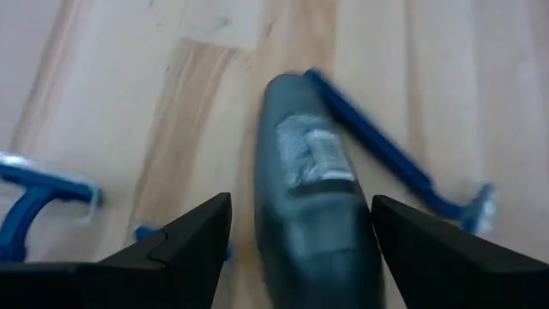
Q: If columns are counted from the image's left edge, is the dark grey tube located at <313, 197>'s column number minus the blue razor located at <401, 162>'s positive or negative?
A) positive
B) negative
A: B
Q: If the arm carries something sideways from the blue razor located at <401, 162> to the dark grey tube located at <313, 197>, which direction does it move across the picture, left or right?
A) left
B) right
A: A
